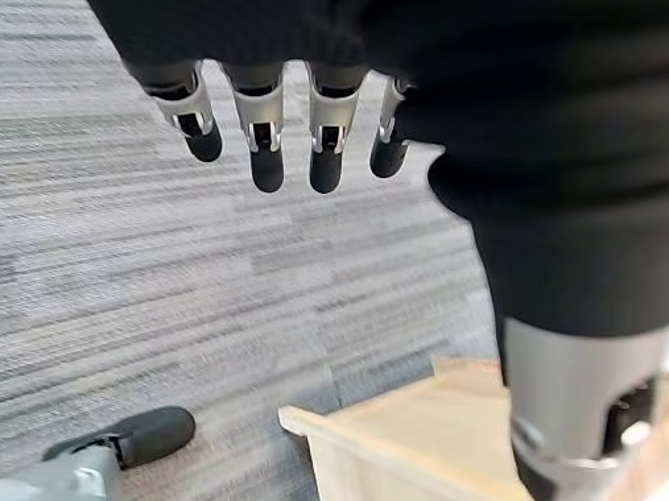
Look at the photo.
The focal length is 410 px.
(1) What distance is point <383, 375> from the camera at?
A) 70.2 cm
B) 129.7 cm
Solution: A
(2) Taking point <656, 384> as the closer one, how much farther is point <28, 321>?
A) 90.7 cm
B) 41.5 cm
Solution: B
(3) Point <383, 375> to point <28, 321>, how far?
A) 52.9 cm
B) 11.9 cm
C) 32.2 cm
D) 19.6 cm
Solution: A
(4) Is it the case that point <176, 346> is closer to the camera than point <523, 473>?
A) No
B) Yes
Solution: A
(5) Which is at less depth: point <525, 368> or point <250, 421>?
A) point <250, 421>
B) point <525, 368>
Solution: B
(6) Distance from point <523, 473> to point <250, 421>?
A) 99.7 cm
B) 54.8 cm
Solution: B
